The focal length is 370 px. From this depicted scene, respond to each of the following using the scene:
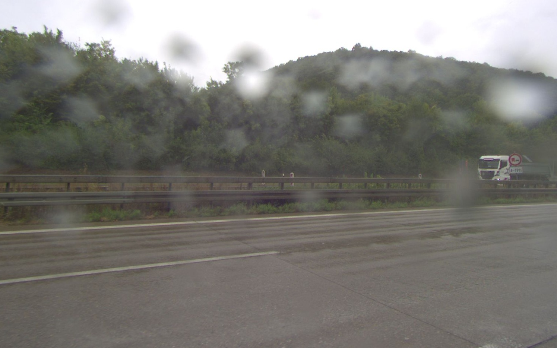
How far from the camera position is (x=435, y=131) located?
5781cm

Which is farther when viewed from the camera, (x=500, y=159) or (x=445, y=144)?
(x=445, y=144)

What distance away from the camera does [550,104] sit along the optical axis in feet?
71.3

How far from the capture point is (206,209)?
35.5ft

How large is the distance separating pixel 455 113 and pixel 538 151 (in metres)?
43.4

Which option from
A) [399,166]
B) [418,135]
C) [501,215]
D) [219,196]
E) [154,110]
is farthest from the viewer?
[418,135]

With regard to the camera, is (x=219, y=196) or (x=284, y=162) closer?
(x=219, y=196)

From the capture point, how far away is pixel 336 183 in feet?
49.4

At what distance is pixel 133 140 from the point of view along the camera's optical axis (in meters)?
33.2

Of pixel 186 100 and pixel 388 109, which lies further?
pixel 388 109

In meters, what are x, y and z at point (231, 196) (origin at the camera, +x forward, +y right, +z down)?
(11.52, -1.50, 0.69)

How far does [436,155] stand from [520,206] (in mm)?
38079

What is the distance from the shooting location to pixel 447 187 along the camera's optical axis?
17343mm

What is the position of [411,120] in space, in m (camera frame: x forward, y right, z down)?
(56.28, 19.95, -7.83)

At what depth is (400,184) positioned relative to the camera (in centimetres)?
1627

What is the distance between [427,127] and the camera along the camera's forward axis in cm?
5813

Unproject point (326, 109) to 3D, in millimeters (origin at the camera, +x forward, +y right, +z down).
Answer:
(48250, 6317, -8166)

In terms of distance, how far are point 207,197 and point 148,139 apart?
83.5 ft

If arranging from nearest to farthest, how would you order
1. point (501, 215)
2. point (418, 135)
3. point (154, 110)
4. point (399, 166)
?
point (501, 215) → point (154, 110) → point (399, 166) → point (418, 135)

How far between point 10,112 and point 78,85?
6147mm

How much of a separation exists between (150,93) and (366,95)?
3296 cm

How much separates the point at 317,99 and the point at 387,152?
11286 mm

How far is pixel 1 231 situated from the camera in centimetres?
812
